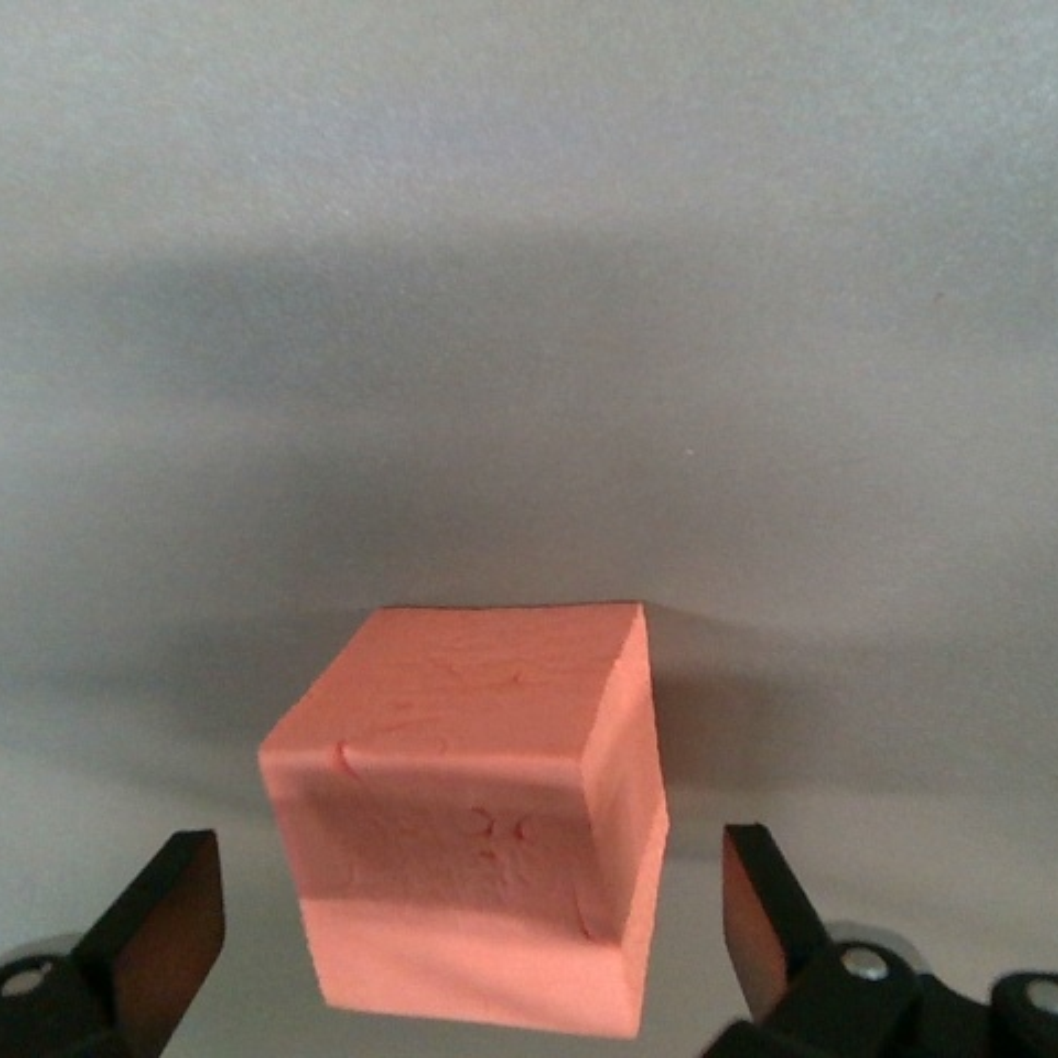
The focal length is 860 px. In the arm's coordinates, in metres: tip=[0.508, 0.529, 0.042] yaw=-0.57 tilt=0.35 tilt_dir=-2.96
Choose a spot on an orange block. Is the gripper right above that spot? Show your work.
Orange block: pixel (481, 805)
Going straight down, the gripper lands at: (474, 842)
Gap right in the picture ≈ 0.009 m
Gap up in the picture ≈ 0.026 m
Picture right, in the arm's axes = (cos(yaw), sin(yaw)) = (cos(-0.57), sin(-0.57)) = (0.842, -0.540)
Picture up, in the arm's axes = (-sin(yaw), cos(yaw)) = (0.540, 0.842)
Move = gap right × picture right + gap up × picture up = 0.009 × (0.842, -0.540) + 0.026 × (0.540, 0.842) = (0.022, 0.017) m
Goal = tip + move = (0.508, 0.529) + (0.022, 0.017) = (0.530, 0.546) m
Length of the move = √(0.022² + 0.017²) = 0.028 m
Lined up (within 0.02 m)? 0.028 ≥ 0.02, so no
